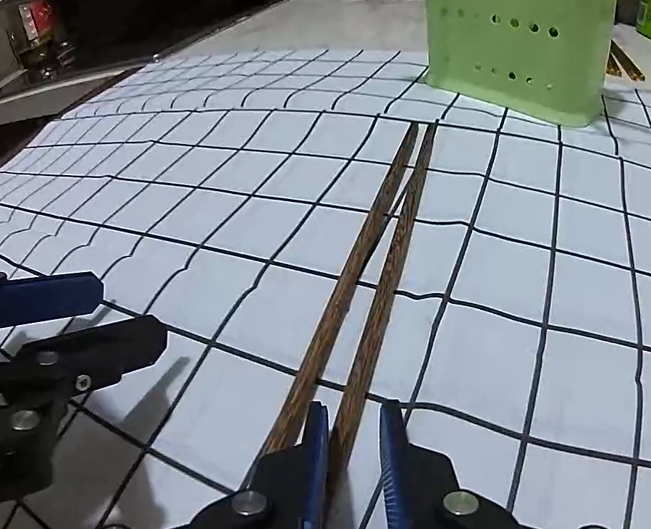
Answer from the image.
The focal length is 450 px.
The camera is separated from the spot at pixel (x=143, y=218) by 24.1 centimeters.
Out of the spot at pixel (x=423, y=89) and the spot at pixel (x=6, y=71), the one further from the camera is the spot at pixel (x=6, y=71).
Between the spot at pixel (x=350, y=169) and the spot at pixel (x=7, y=137), the one that comes first in depth is the spot at pixel (x=350, y=169).
The spot at pixel (x=416, y=165) sits 24.2 centimeters from the camera.
The spot at pixel (x=395, y=111) has a depth from the camera of 29.6 centimeters.
